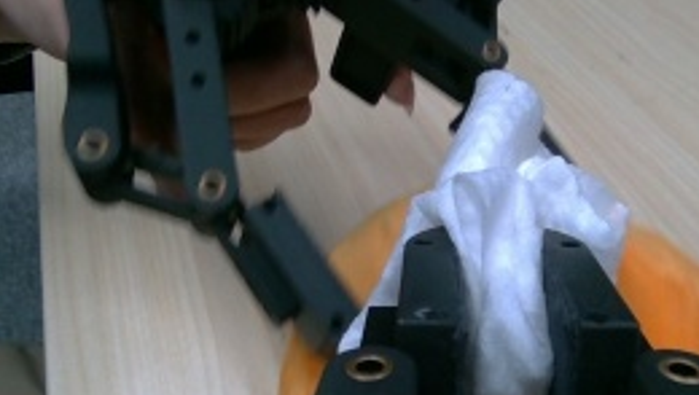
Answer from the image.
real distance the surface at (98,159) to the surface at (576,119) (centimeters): 27
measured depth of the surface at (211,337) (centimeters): 23
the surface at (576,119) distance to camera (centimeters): 32
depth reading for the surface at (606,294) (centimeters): 7
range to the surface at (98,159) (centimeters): 12
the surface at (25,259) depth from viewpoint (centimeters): 118
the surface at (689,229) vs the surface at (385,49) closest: surface at (385,49)
